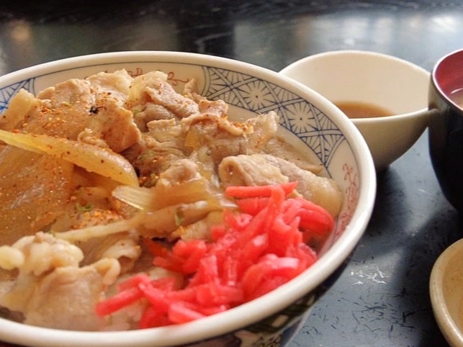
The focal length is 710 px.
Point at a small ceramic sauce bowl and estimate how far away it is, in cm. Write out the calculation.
Pixel: (370, 91)
Edge pixels: (307, 56), (425, 128)
Apparent size = √((425 - 307)² + (128 - 56)²) = 138 px
Real size ≈ 7.3 cm
Depth = focal length × real size / apparent size = 710 × 7.3 / 138 = 37.6 cm
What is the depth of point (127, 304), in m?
0.205
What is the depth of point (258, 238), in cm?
21.7
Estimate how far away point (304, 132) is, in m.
0.273
